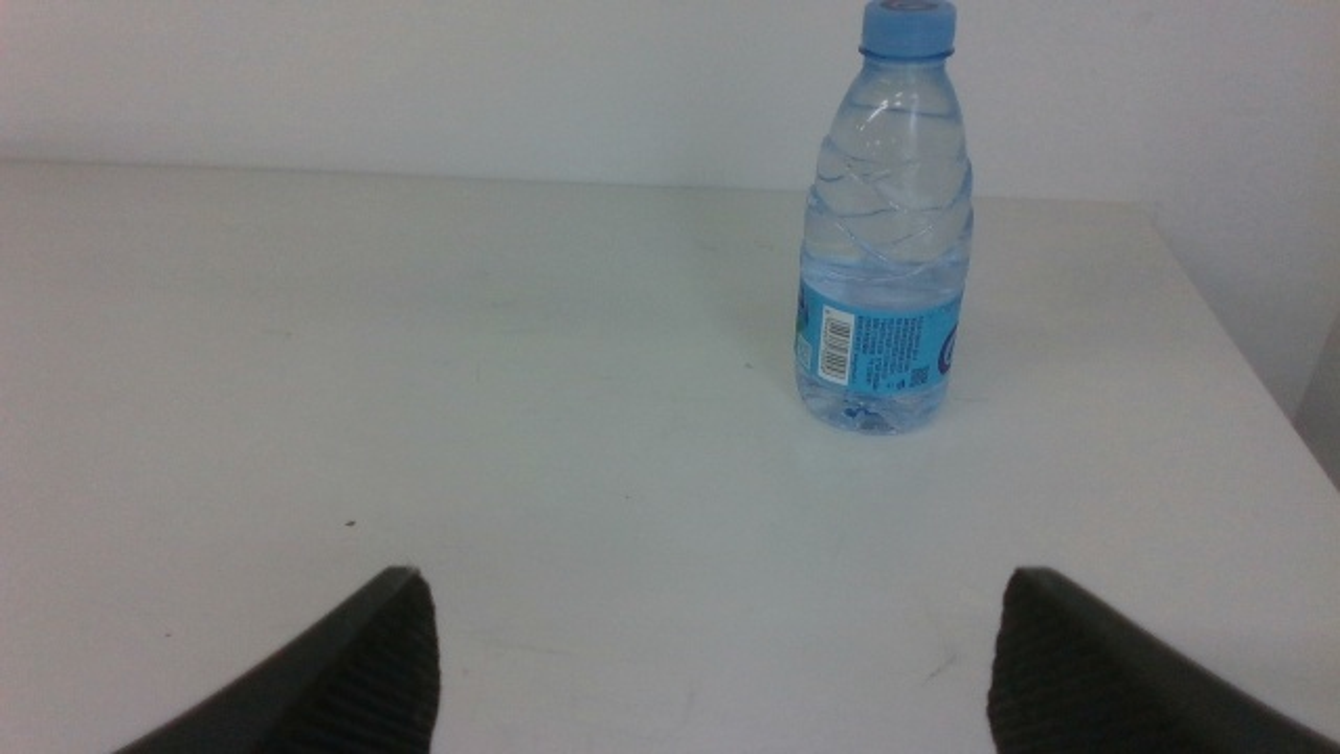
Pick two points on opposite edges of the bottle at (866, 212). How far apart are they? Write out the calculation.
True size ≈ 5.8 cm
Endpoints: (807, 206), (970, 224)
Apparent size = √((970 − 807)² + (224 − 206)²) = 164 px
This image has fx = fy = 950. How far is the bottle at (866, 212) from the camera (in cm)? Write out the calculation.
Depth = focal length × true size ÷ apparent size = 950 × 5.8 ÷ 164 = 33.6 cm
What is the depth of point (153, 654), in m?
0.299
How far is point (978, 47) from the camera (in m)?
0.565
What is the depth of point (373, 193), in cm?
62.5
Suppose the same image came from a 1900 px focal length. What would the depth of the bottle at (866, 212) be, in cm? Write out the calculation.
Depth = focal length × true size ÷ apparent size = 1900 × 5.8 ÷ 164 = 67.2 cm
